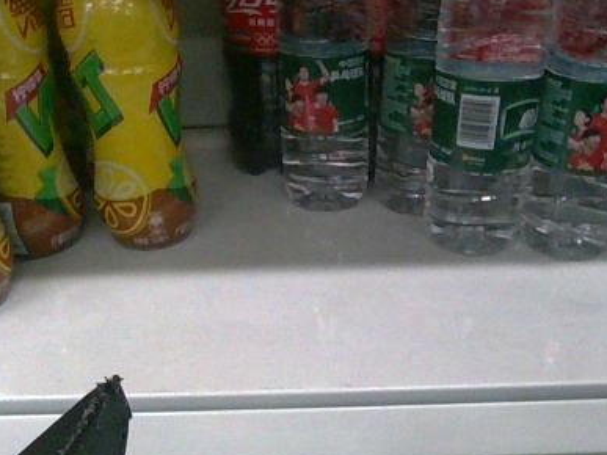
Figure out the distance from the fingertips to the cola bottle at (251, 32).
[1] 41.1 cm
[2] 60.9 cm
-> 1
